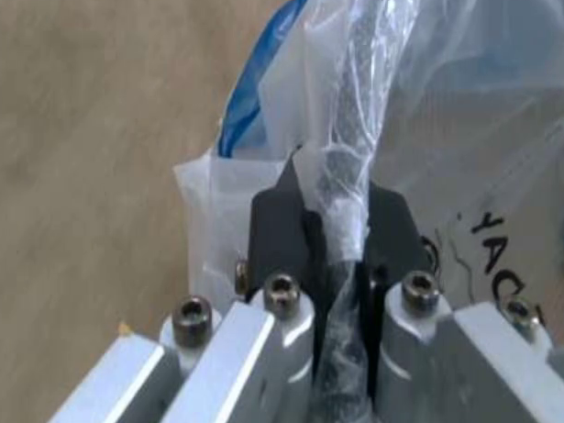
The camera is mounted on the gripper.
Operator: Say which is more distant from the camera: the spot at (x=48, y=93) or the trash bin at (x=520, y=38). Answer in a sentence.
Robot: As for the spot at (x=48, y=93) and the trash bin at (x=520, y=38), the farther away is the spot at (x=48, y=93).
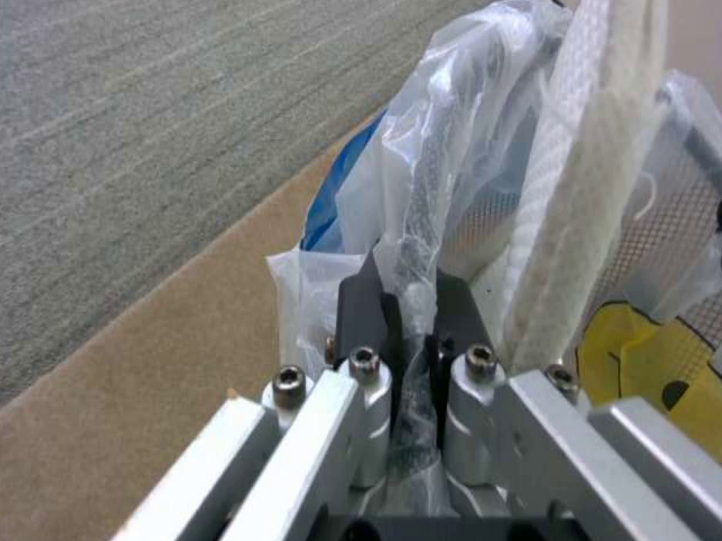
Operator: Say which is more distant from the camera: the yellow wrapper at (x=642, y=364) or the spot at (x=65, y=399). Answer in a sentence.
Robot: As for the yellow wrapper at (x=642, y=364) and the spot at (x=65, y=399), the farther away is the spot at (x=65, y=399).
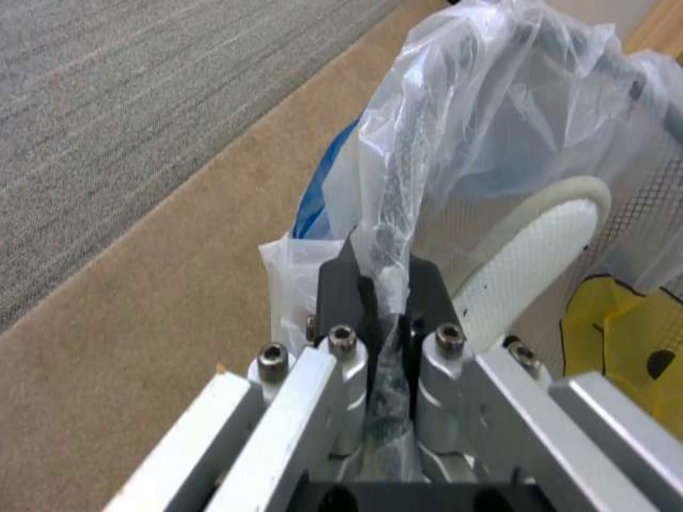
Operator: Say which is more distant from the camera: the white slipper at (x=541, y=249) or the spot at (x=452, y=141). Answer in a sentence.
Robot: As for the white slipper at (x=541, y=249) and the spot at (x=452, y=141), the farther away is the white slipper at (x=541, y=249).
